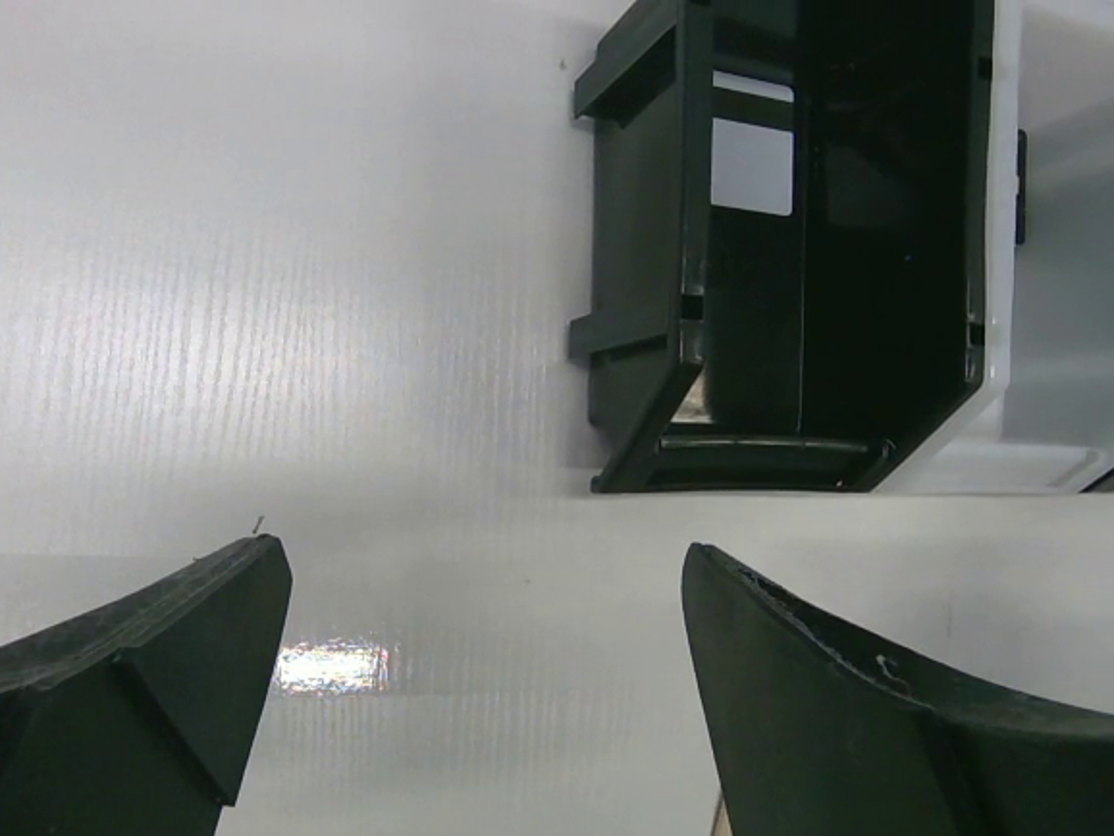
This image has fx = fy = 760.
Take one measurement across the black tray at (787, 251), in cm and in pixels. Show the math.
Physical span ≈ 14.2 cm
Edge pixels: (592, 246), (1012, 246)
Apparent span = 1012 − 592 = 420 px
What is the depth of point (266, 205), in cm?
24.9
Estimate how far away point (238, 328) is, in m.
0.247
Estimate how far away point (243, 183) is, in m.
0.247
